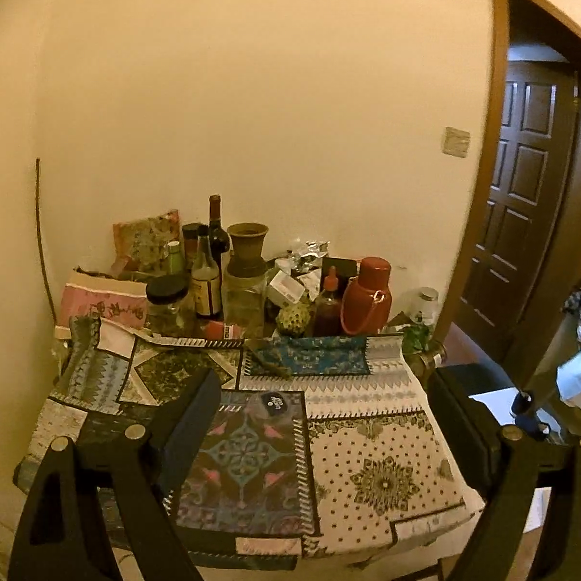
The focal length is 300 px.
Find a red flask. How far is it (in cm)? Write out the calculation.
Position in the image: (370, 295)
Edge pixels: (359, 335), (375, 256)
Size in pixels = sqrt((375 - 359)**2 + (335 - 256)**2) = 81 px
True size ~ 16.2 cm
Distance = focal length * true size / size in pixels = 300 * 16.2 / 81 = 60.0 cm
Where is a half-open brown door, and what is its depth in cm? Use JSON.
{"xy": [517, 213], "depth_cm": 141.7}
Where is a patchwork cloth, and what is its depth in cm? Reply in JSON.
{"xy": [372, 469], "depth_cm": 39.0}
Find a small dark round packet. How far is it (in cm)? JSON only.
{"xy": [275, 404], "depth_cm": 49.0}
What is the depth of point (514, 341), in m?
1.531
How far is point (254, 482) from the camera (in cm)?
35.4
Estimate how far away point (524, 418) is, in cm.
118.7
